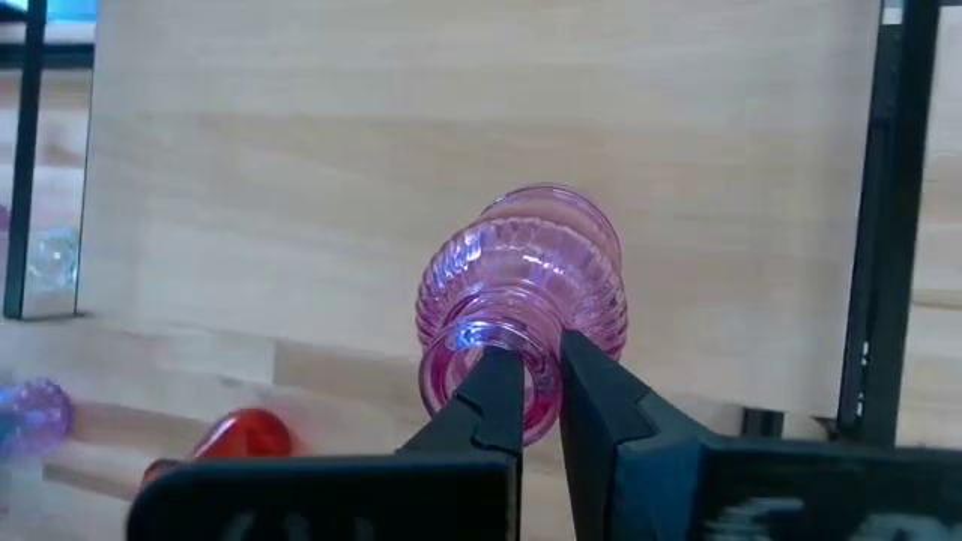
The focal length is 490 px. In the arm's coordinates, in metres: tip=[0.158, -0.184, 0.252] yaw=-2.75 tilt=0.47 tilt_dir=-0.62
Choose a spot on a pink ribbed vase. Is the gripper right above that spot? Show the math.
Pink ribbed vase: at (519, 293)
Spot straight below the gripper: (539, 355)
Error right in the image ≈ -0.005 m
Error up in the image ≈ 0.013 m
Image right, in the arm's axes = (cos(yaw), sin(yaw)) = (cos(-2.75), sin(-2.75)) = (-0.924, -0.382)
Image up, in the arm's axes = (-sin(yaw), cos(yaw)) = (0.382, -0.924)
Move = error right × image right + error up × image up = -0.005 × (-0.924, -0.382) + 0.013 × (0.382, -0.924) = (0.010, -0.010) m
Goal = tip + move = (0.158, -0.184) + (0.010, -0.010) = (0.168, -0.194) m
Distance to move = √(0.010² + (-0.010)²) = 0.014 m
Lined up (within 0.02 m)? 0.014 < 0.02, so yes
